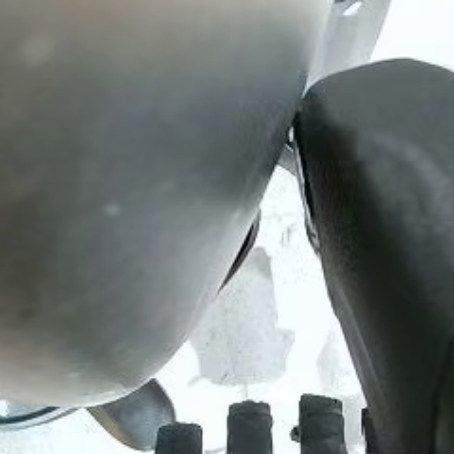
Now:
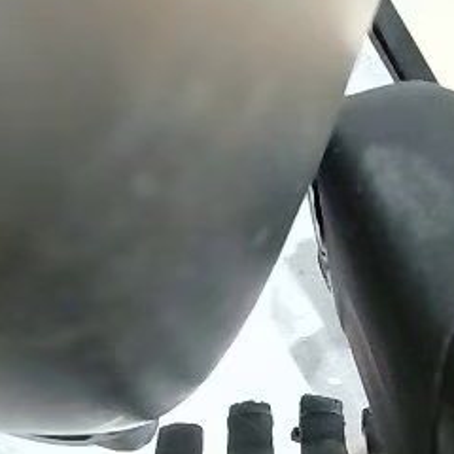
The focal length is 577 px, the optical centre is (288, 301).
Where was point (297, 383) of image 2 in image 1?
hidden
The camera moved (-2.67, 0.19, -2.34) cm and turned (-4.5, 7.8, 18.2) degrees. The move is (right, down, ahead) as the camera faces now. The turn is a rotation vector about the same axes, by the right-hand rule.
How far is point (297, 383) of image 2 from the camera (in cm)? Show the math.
Match in image 1: hidden, so can't triangulate
Depth by eye ~ 69.6 cm
